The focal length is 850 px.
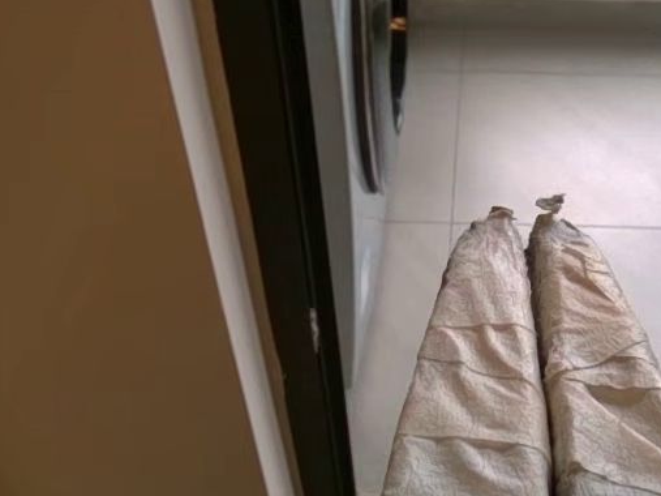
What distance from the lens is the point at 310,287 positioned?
70.0 centimetres

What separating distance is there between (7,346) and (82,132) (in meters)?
0.216

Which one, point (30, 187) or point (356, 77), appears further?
point (356, 77)

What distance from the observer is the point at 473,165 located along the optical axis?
5.913 ft

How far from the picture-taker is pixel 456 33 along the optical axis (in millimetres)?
2320

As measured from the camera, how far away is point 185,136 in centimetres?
51.0

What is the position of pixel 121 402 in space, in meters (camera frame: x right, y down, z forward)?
(-0.158, 0.119, 0.676)

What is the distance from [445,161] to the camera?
1.823 meters

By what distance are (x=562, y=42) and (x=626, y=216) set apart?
0.793 m

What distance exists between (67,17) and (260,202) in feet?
0.683

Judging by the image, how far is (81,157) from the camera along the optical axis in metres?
0.529

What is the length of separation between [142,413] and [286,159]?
233mm

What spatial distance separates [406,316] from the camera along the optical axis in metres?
1.441

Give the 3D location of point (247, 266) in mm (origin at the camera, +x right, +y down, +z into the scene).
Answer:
(-62, 15, 670)

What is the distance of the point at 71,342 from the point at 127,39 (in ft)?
0.844

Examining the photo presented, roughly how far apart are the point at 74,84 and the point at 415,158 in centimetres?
138.3

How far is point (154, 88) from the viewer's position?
0.490 metres

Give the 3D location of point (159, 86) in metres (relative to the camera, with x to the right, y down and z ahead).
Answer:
(-0.092, -0.088, 0.489)

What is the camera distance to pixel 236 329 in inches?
24.71
